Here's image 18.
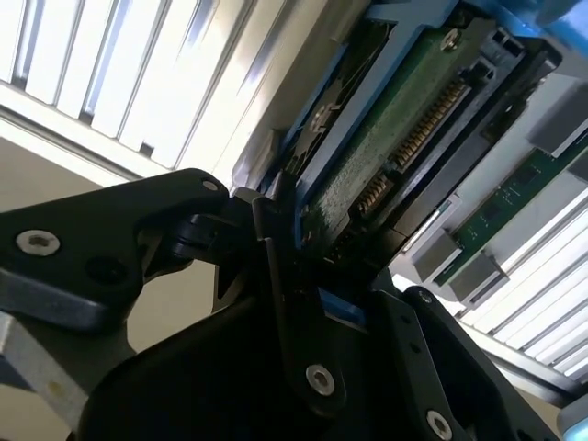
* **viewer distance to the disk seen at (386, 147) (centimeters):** 10.2
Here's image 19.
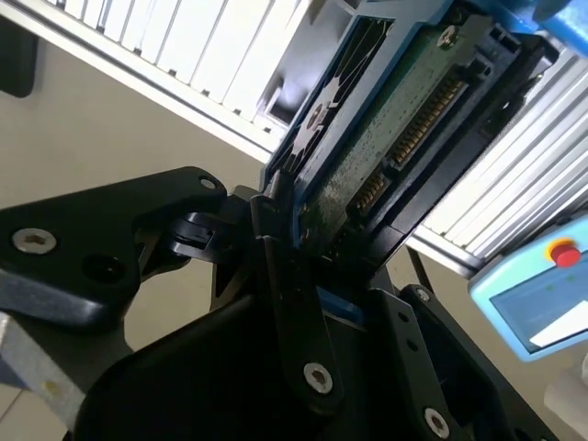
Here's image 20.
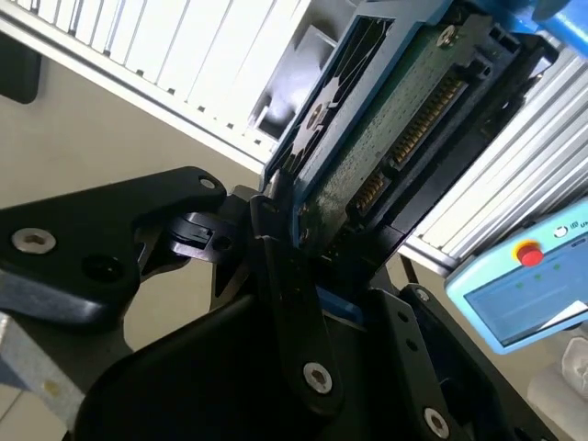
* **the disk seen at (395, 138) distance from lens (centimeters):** 9.8
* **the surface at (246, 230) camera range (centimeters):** 11.1
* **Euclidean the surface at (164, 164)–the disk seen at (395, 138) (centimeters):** 146.4
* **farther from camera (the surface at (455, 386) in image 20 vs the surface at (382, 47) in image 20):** surface at (382, 47) in image 20
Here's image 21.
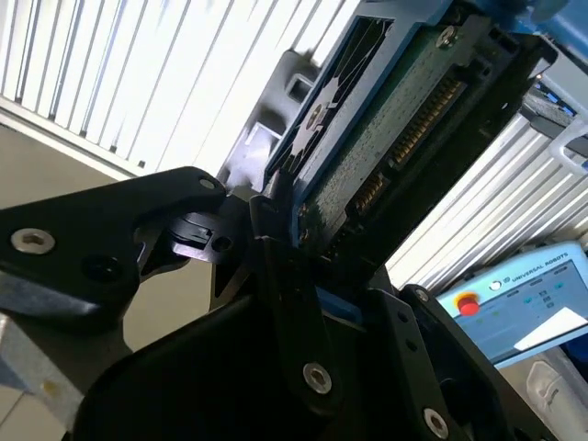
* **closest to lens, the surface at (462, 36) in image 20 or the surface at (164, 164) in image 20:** surface at (462, 36) in image 20
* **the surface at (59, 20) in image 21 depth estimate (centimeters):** 40.8
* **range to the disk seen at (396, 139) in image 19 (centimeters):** 9.8
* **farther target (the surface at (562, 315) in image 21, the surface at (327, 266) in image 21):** surface at (562, 315) in image 21
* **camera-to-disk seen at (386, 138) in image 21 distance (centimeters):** 10.0
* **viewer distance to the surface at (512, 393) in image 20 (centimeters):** 9.3
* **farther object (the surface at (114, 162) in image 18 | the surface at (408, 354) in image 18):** surface at (114, 162) in image 18
